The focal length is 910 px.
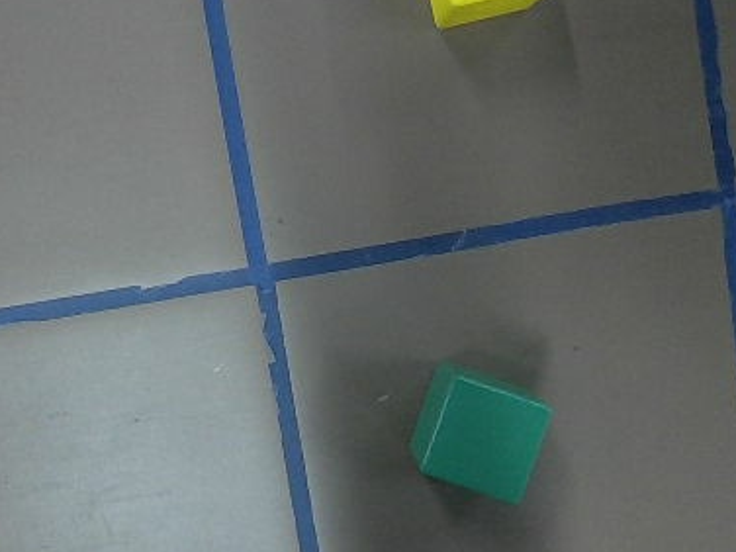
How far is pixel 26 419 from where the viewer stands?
1.521 feet

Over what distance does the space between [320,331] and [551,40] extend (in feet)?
0.62

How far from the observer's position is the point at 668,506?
0.49 metres

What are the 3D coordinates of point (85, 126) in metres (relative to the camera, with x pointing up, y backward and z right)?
(0.077, -0.458, -0.146)

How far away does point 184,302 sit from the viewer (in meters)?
0.47

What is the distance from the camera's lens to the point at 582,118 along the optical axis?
47.8 cm

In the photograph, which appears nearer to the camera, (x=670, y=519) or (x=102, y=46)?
(x=102, y=46)

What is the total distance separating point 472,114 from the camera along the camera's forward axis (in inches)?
18.64

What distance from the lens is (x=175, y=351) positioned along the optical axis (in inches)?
18.42

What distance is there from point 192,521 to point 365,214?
7.32 inches

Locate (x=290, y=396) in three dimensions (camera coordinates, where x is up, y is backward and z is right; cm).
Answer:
(-6.3, -47.4, -4.1)

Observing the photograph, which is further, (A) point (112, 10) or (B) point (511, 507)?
(B) point (511, 507)

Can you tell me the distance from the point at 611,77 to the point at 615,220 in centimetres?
7.3

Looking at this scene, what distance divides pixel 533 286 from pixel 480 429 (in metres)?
0.09

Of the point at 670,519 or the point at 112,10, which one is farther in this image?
the point at 670,519

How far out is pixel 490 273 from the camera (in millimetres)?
478

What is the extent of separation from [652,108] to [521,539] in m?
0.23

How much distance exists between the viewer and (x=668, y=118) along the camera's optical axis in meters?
0.48

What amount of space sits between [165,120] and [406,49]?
128 millimetres

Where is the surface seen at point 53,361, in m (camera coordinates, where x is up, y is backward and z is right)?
(-0.045, -0.463, -0.165)

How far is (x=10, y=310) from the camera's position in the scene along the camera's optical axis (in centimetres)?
46.0
